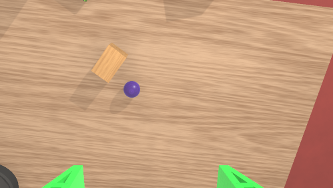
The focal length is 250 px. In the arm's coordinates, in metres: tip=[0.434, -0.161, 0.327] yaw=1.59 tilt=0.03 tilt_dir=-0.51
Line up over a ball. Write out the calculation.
Ball: pixel (131, 89)
Going straight down, the gripper lands at: (147, 67)
Offset right in the picture ≈ -0.025 m
Offset up in the picture ≈ -0.029 m
Picture right, in the arm's axes = (cos(yaw), sin(yaw)) = (cos(1.59), sin(1.59)) = (-0.019, 1.000)
Picture up, in the arm's axes = (-sin(yaw), cos(yaw)) = (-1.000, -0.019)
Move = offset right × picture right + offset up × picture up = -0.025 × (-0.019, 1.000) + (-0.029) × (-1.000, -0.019) = (0.029, -0.024) m
Target = tip + move = (0.434, -0.161) + (0.029, -0.024) = (0.463, -0.185) m
Length of the move = √(0.029² + (-0.024)²) = 0.038 m
Lined up before moving (within 0.02 m)? 0.038 ≥ 0.02, so no
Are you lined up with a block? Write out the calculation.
Block: pixel (109, 62)
Going straight down, the gripper lands at: (147, 67)
Offset right in the picture ≈ -0.056 m
Offset up in the picture ≈ 0.014 m
Picture right, in the arm's axes = (cos(yaw), sin(yaw)) = (cos(1.59), sin(1.59)) = (-0.019, 1.000)
Picture up, in the arm's axes = (-sin(yaw), cos(yaw)) = (-1.000, -0.019)
Move = offset right × picture right + offset up × picture up = -0.056 × (-0.019, 1.000) + 0.014 × (-1.000, -0.019) = (-0.013, -0.056) m
Target = tip + move = (0.434, -0.161) + (-0.013, -0.056) = (0.421, -0.217) m
Length of the move = √((-0.013)² + (-0.056)²) = 0.057 m
Lined up (within 0.02 m)? 0.057 ≥ 0.02, so no
